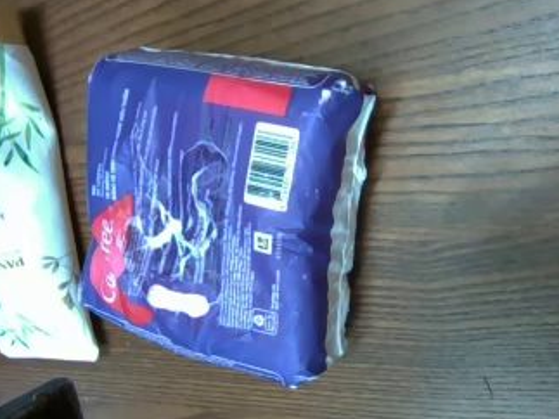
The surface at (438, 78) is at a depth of 242 millimeters.
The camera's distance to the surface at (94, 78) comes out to 261 millimeters.
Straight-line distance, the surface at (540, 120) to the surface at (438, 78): 48 millimeters.
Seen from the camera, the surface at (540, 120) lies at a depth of 224 millimeters.
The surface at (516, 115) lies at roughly 228 millimeters from the camera.
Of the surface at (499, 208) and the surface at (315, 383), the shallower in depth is the surface at (499, 208).
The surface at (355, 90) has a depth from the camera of 221 millimeters.
